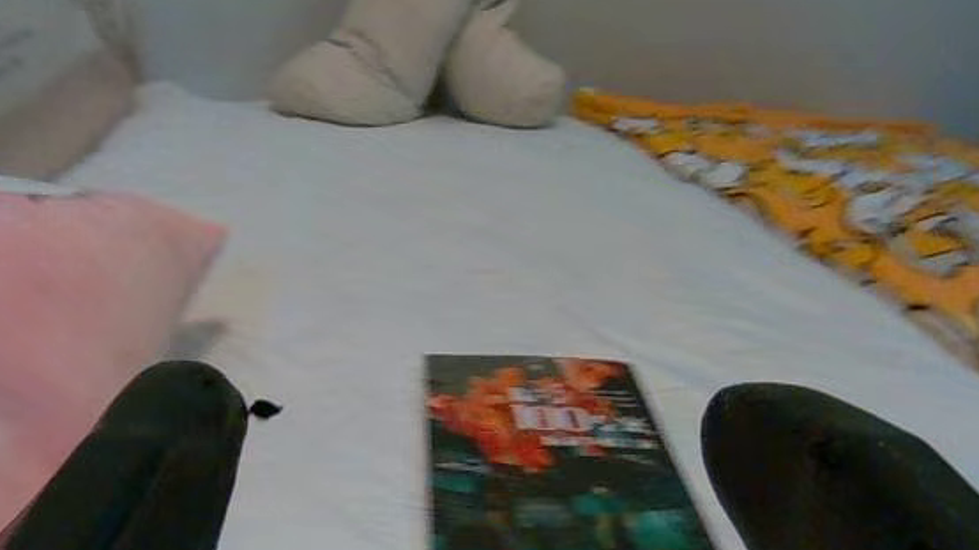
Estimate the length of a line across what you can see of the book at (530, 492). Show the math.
Physical span ≈ 14.1 cm
Edges: (430, 492), (686, 492)
Apparent span = 686 - 430 = 256 px
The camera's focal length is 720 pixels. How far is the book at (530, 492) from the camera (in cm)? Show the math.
Depth = focal length * physical span / apparent span = 720 * 14.1 / 256 = 39.7 cm
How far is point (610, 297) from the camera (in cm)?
63.6
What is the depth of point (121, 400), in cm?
8.5
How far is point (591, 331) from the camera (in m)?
0.569
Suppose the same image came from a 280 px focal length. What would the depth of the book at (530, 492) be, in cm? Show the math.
Depth = focal length * physical span / apparent span = 280 * 14.1 / 256 = 15.4 cm
